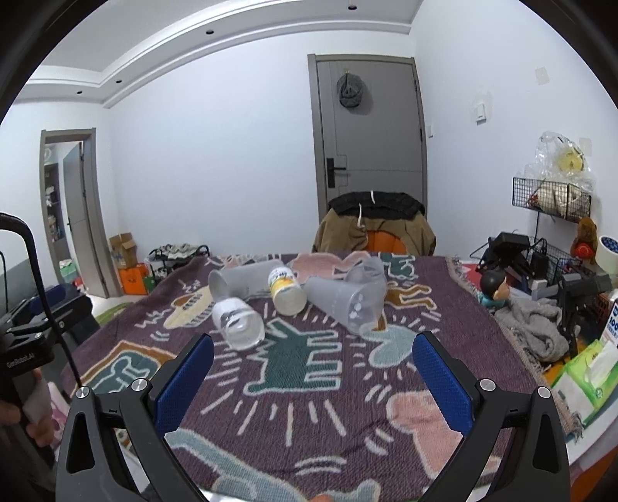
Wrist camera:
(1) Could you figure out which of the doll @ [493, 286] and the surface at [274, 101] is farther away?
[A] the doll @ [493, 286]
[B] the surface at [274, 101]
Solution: [B]
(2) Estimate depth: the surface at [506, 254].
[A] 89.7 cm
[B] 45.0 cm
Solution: [B]
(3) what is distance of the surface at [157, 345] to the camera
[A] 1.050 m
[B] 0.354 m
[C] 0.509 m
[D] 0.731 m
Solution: [B]
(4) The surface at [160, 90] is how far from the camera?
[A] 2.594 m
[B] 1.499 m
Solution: [B]
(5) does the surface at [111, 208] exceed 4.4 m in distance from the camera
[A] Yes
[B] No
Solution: [B]
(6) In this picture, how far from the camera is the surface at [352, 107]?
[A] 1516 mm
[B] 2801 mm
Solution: [A]
